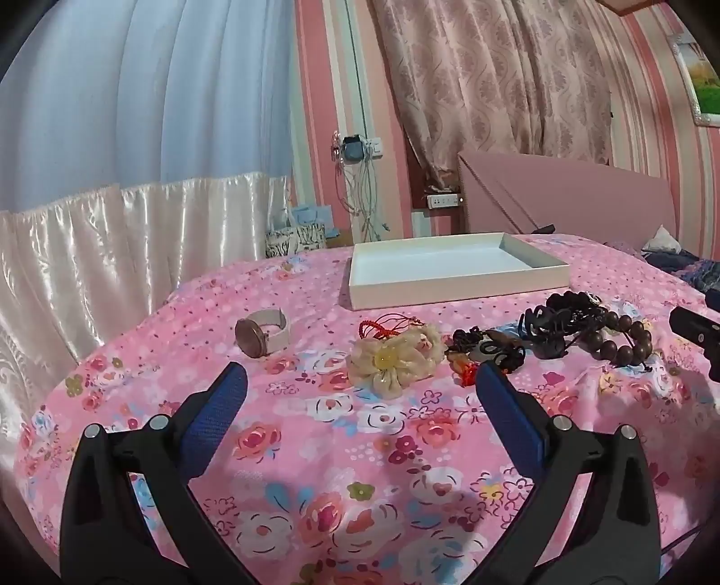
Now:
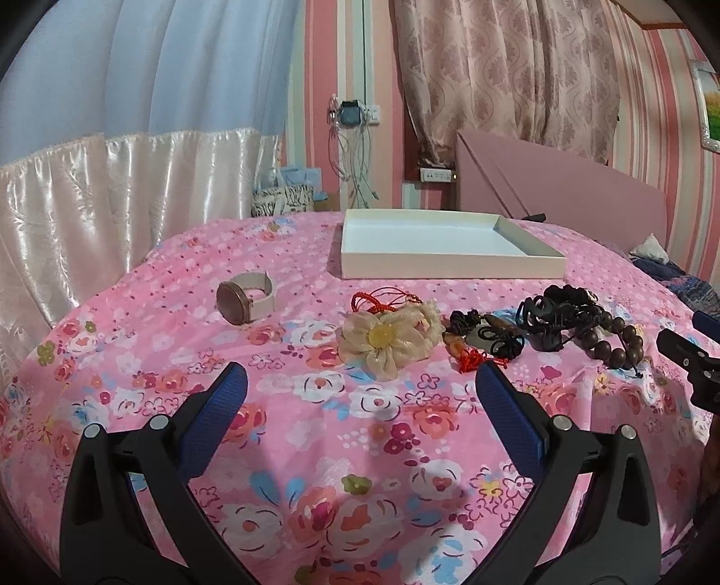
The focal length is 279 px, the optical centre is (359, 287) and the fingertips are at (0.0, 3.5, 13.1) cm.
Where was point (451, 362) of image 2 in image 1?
[454, 378]
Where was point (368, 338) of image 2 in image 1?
[374, 361]
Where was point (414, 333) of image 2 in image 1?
[415, 354]
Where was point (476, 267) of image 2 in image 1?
[481, 286]
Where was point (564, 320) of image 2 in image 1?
[565, 326]
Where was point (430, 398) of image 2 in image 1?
[433, 412]
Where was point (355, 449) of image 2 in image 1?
[361, 460]
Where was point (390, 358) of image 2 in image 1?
[394, 378]
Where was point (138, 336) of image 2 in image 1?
[163, 370]
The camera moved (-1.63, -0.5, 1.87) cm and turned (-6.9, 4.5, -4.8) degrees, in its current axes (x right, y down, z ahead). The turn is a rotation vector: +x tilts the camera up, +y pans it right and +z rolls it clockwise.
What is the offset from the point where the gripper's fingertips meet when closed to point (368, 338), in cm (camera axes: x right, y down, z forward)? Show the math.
Same point in image 1: (374, 361)
Lens distortion: small
Corrected for the turn = (374, 361) rotated by (6.9, -4.5, 4.8) degrees = (347, 326)
Shift in x = 347 − 368 = -21 px
Pixels from centre = 347 − 359 = -12 px
Depth = (focal length × move right − pixels from centre × move ahead) / shift = (279 × (-1.63) − (-12) × 1.87) / (-21) = (-454.77 − (-22.44)) / (-21) = -432.33 / (-21) = 20.6 cm
Right of the camera = (x − centre x) × depth / focal length = (368 − 359) × 20.6 / 279 = 0.7 cm
Down from the camera = (y − centre y) × depth / focal length = (338 − 287) × 20.6 / 279 = 3.8 cm
From the fingertips = (right, down, depth) − fingertips = (0.7, 3.8, 20.6) − (0.0, 3.5, 13.1) = (0.7, 0.3, 7.5) cm
Would closing now pinch that exact spot? no
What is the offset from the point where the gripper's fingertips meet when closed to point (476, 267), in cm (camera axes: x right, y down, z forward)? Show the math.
Same point in image 1: (481, 286)
Lens distortion: small
Corrected for the turn = (481, 286) rotated by (6.9, -4.5, 4.8) degrees = (457, 262)
Shift in x = 457 − 476 = -19 px
Pixels from centre = 457 − 359 = 98 px
Depth = (focal length × move right − pixels from centre × move ahead) / shift = (279 × (-1.63) − 98 × 1.87) / (-19) = (-454.77 − 183.26) / (-19) = -638.03 / (-19) = 33.6 cm
Right of the camera ≈ 15.0 cm
Down from the camera ≈ -2.5 cm
From the fingertips = (right, down, depth) − fingertips = (15.0, -2.5, 33.6) − (0.0, 3.5, 13.1) = (15.0, -6.0, 20.5) cm
Would closing now pinch that exact spot? no
